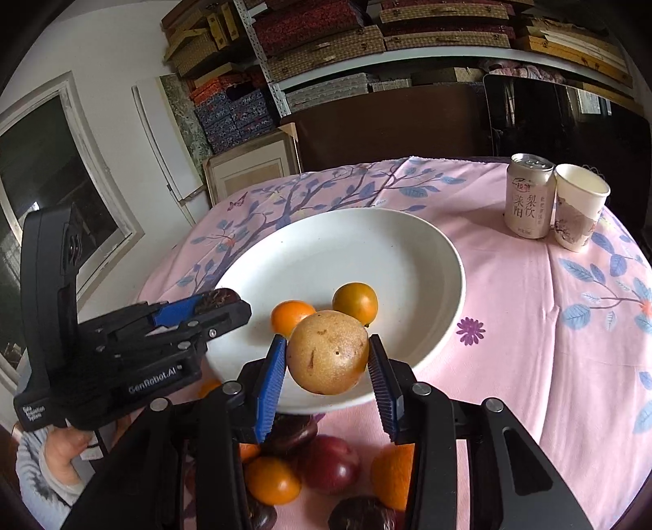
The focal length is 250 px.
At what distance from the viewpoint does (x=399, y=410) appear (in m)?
0.07

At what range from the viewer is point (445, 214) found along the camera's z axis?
0.995ft

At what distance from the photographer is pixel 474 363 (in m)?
0.16

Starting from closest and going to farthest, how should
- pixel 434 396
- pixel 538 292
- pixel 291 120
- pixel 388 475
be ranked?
pixel 434 396 → pixel 388 475 → pixel 538 292 → pixel 291 120

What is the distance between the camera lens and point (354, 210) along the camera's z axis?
0.32 meters

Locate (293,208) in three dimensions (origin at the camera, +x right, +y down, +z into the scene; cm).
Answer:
(-6.4, -12.9, 45.1)

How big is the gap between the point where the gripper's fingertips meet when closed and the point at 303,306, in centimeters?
8.4

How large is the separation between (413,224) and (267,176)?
109.7 centimetres

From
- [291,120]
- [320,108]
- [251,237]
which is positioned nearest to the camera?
[251,237]

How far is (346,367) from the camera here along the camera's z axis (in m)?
0.10

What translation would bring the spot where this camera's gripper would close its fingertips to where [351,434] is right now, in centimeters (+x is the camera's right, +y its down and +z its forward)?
(1.5, 7.5, 2.4)

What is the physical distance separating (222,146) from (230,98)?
1.032 ft

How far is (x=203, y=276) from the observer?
0.37m

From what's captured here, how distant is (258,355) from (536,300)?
266 millimetres

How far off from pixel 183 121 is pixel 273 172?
29.23 inches

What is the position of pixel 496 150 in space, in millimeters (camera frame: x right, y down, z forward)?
(653, -493, 716)

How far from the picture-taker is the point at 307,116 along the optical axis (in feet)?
3.24

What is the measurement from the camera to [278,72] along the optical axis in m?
0.85

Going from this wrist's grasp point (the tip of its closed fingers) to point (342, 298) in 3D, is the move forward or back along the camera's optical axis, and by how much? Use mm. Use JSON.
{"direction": "forward", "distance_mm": 71}

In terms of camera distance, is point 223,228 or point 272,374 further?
point 223,228

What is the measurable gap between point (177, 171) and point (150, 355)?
1.50m

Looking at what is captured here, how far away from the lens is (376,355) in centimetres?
10.0

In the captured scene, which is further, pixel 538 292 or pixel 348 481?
pixel 538 292

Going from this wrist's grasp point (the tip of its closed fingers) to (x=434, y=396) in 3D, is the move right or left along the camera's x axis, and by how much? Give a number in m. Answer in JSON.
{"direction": "right", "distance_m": 0.032}

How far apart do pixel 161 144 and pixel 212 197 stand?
0.47m

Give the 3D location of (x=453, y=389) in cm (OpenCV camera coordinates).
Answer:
(9.1, 8.1, 15.3)

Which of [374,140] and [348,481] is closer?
[348,481]
